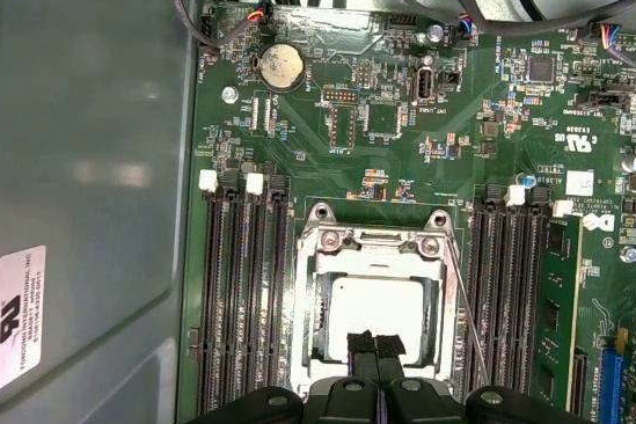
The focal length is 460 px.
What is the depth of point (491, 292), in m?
0.214
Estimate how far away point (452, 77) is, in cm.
20.9
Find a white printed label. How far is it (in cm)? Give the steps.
Location: (20, 272)
Opposite edges: (15, 378), (22, 251)
Size in pixels = √((22 − 15)² + (378 − 251)²) = 127 px
True size ≈ 3.0 cm
Depth = focal length × true size / size in pixels = 460 × 3.0 / 127 = 10.9 cm
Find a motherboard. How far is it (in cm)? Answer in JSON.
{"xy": [424, 181], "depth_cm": 21.7}
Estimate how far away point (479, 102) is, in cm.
21.7
